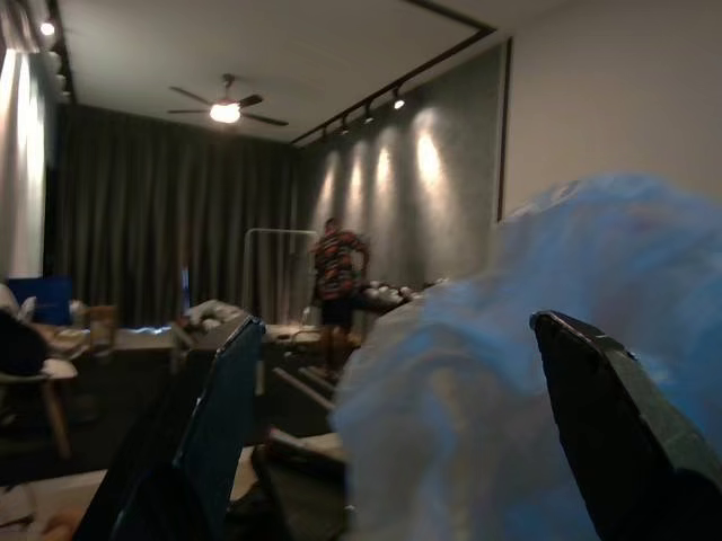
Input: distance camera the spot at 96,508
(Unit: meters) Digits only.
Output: 0.061
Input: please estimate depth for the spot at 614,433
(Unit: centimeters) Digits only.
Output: 7.5
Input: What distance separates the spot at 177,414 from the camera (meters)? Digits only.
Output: 0.068
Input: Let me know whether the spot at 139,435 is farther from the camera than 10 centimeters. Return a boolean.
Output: false
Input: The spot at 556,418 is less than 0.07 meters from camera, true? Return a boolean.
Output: false
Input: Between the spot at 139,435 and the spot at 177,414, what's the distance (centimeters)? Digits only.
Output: 0.6
